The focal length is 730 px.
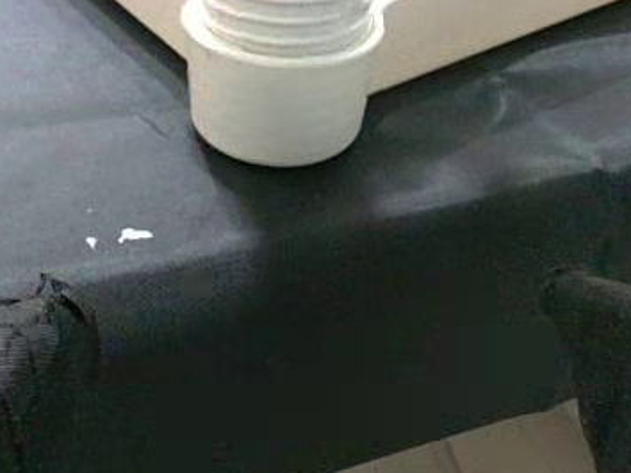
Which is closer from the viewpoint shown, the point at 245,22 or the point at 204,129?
the point at 245,22

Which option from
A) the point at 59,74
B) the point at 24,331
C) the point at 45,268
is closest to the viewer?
the point at 24,331

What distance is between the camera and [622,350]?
88 millimetres

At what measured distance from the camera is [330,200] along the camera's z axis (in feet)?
0.654

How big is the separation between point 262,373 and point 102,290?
0.050 m

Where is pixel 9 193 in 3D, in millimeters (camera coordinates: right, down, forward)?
(-84, -12, 194)

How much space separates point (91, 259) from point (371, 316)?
0.076 metres

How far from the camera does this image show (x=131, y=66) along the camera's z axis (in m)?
0.247

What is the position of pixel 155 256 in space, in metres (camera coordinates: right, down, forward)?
(-0.040, 0.005, 0.180)

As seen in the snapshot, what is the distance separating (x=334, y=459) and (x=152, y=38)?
0.161 m

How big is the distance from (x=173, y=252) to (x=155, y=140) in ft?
0.164

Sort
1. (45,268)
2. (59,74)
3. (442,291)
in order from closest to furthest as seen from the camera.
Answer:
1. (45,268)
2. (442,291)
3. (59,74)

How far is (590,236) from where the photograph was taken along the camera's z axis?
0.737 feet

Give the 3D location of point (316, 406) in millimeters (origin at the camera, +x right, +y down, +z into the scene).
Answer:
(0, 49, 211)

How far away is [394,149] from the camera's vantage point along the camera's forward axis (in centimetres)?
21.9

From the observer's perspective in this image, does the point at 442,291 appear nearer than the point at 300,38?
No

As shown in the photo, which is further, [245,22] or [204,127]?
[204,127]

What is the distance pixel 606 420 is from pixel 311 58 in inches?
4.66

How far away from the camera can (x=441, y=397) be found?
232mm

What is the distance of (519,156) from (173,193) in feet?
0.336

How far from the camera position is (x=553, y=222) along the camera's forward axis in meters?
0.214

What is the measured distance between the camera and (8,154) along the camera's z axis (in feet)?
0.678

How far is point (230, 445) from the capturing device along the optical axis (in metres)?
0.207
